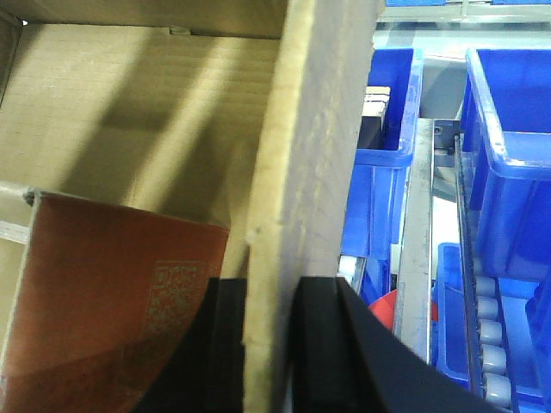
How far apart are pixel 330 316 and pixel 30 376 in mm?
114

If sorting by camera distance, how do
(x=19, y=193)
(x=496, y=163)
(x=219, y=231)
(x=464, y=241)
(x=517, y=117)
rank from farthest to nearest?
(x=517, y=117) > (x=464, y=241) > (x=496, y=163) > (x=219, y=231) > (x=19, y=193)

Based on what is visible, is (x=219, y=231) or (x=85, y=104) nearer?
(x=219, y=231)

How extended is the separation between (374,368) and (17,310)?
116mm

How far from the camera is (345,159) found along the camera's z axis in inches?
6.73

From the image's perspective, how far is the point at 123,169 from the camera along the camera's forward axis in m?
0.308

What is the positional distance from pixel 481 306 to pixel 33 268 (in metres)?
0.502

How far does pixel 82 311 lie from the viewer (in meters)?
0.156

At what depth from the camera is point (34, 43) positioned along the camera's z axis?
1.211 ft

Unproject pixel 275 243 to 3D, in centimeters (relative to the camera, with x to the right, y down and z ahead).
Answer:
(0.0, 0.9, 7.8)

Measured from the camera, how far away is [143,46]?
0.323 m

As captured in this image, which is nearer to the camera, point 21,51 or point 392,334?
point 392,334

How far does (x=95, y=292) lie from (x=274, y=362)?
105 mm

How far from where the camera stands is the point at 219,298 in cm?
9.7

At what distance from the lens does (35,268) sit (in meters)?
0.135

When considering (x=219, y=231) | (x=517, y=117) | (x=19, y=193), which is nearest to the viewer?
(x=19, y=193)

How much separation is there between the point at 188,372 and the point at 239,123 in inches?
8.59

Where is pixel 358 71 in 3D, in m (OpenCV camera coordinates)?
(0.034, -0.050, 0.178)

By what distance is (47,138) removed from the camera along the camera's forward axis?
332 mm

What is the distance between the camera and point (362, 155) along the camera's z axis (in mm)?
510

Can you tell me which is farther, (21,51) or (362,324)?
(21,51)

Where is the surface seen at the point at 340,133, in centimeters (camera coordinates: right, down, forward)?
(2.2, -2.0, 14.8)

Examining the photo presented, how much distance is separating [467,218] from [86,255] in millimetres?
555
